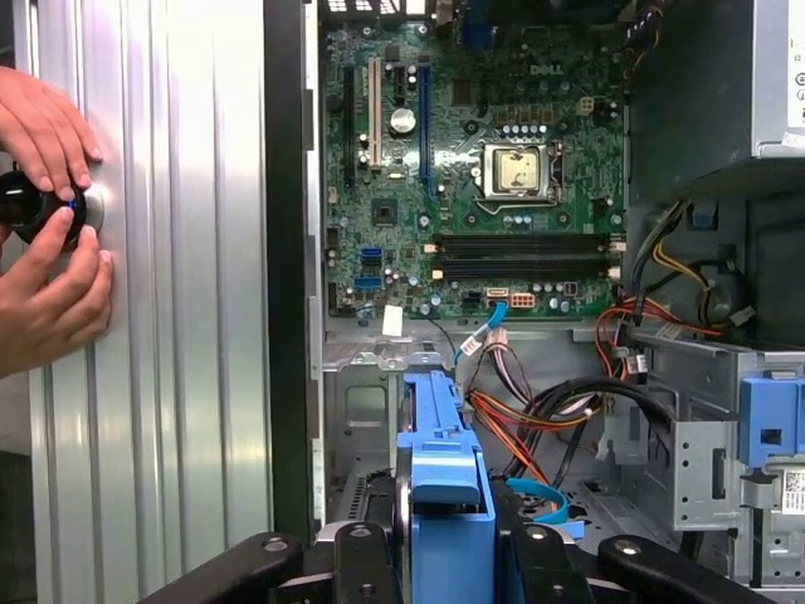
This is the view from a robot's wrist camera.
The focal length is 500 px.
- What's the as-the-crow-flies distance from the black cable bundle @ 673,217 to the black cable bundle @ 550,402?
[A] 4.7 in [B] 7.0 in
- B
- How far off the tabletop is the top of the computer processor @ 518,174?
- 0.8 in
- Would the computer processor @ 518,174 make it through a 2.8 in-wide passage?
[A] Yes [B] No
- A
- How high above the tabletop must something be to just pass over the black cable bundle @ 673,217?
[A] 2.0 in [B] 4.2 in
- A
